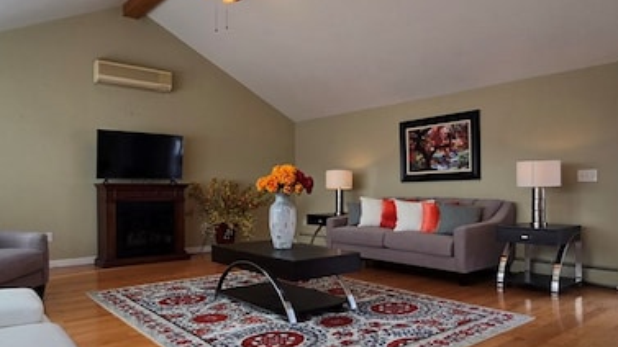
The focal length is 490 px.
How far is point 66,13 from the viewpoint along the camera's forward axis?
562cm

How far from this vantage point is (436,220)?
5.27 meters

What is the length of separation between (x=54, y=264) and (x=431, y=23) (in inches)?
194

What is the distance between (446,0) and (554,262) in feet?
8.50

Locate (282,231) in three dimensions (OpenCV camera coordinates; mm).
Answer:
(-205, 445, 3822)

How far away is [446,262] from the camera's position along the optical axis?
4731 mm

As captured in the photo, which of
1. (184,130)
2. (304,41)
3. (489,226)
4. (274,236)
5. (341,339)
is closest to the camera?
(341,339)

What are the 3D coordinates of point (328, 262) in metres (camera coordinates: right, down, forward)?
(0.13, 0.60, 3.37)

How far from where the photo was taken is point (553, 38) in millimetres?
4426

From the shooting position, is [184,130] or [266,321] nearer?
[266,321]

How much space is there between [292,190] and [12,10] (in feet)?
11.5

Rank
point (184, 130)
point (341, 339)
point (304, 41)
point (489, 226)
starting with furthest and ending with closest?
point (184, 130) > point (304, 41) > point (489, 226) > point (341, 339)

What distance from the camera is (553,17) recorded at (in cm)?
416

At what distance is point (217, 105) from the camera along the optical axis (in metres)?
7.05

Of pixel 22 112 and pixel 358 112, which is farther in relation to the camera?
pixel 358 112

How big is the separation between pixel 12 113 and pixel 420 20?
4.53m

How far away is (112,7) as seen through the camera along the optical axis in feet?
19.7

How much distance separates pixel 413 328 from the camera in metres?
3.26

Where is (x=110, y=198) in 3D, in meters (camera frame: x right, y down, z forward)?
(-2.35, 0.29, 5.79)

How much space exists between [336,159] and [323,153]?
11.5 inches

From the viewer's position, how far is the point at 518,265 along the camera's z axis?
16.9ft

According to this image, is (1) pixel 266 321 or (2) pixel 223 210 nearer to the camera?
(1) pixel 266 321

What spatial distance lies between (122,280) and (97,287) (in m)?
0.31
